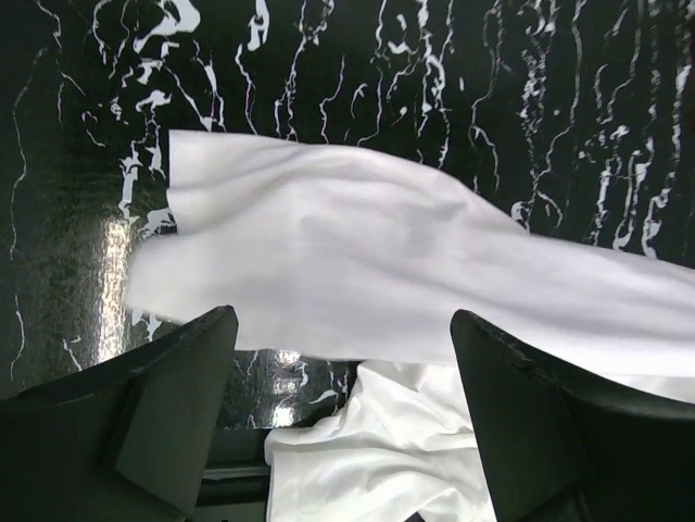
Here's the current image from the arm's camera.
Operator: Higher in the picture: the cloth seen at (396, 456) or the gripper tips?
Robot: the gripper tips
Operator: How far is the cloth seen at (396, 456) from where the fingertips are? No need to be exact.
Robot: 0.26 m
